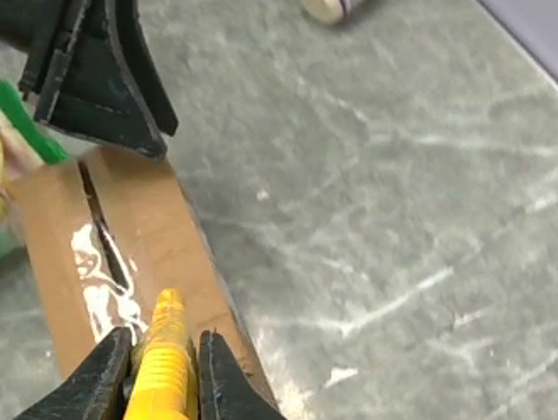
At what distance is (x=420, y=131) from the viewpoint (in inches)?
24.45

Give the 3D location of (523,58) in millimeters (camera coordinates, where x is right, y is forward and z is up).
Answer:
(219, 650, 136)

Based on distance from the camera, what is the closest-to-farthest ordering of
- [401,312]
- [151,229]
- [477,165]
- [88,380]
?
1. [88,380]
2. [151,229]
3. [401,312]
4. [477,165]

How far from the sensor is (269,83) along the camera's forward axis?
2.194 ft

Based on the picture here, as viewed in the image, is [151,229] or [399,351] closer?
[151,229]

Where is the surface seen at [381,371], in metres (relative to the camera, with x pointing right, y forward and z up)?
(0.077, 0.512, -0.123)

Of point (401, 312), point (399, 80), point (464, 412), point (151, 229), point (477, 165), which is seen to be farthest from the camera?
point (399, 80)

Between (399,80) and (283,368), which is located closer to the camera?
(283,368)

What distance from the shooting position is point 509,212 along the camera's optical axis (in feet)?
1.87

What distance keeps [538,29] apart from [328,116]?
19.7cm

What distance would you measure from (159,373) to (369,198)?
488 mm

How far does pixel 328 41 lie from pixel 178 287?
36.9 cm

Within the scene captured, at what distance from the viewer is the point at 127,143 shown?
0.43 meters

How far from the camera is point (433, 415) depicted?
0.49m

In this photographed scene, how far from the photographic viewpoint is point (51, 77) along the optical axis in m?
0.39

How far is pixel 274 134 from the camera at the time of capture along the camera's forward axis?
637mm

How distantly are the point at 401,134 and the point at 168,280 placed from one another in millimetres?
296

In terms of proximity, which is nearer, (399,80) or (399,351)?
(399,351)

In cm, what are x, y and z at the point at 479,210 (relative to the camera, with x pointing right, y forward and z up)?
(16.3, 57.4, -0.2)

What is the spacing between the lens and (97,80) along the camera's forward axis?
1.338 ft

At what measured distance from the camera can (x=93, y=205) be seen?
1.451ft

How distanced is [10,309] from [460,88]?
454mm
